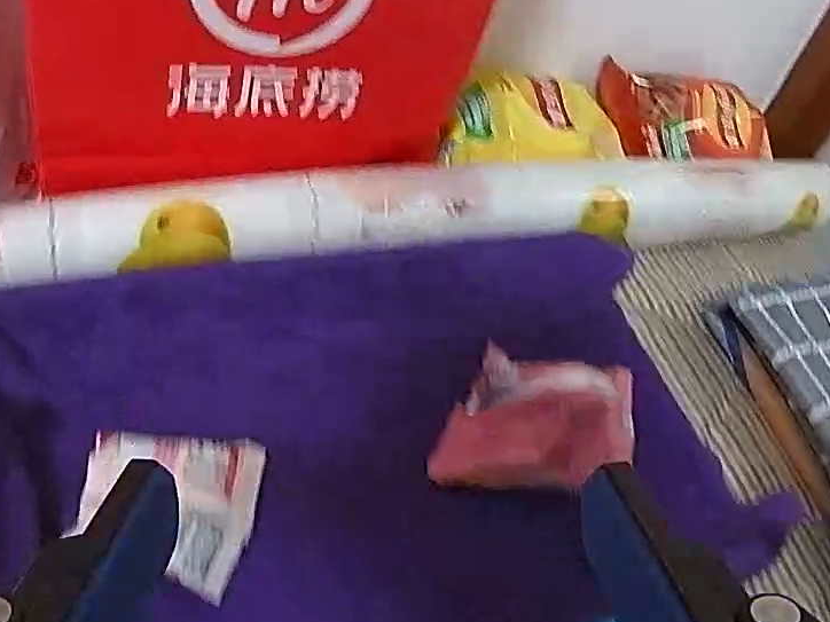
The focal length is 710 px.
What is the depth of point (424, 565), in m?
0.28
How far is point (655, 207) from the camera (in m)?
0.43
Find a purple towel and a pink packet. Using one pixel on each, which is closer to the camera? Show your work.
Purple towel: at (376, 582), depth ≈ 27.0 cm
Pink packet: at (529, 422), depth ≈ 30.3 cm
Compare the depths: 27.0 < 30.3
Closer to the camera: purple towel
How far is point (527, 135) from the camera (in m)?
0.45
